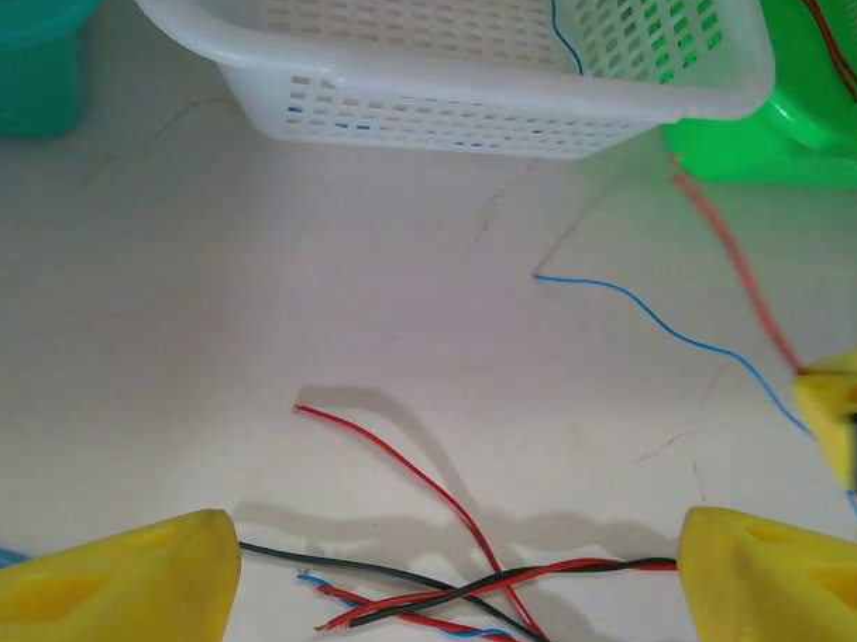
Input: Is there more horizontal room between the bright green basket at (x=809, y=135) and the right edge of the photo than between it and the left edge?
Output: No.
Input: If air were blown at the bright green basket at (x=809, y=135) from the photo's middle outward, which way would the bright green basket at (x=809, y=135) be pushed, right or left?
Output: Right.
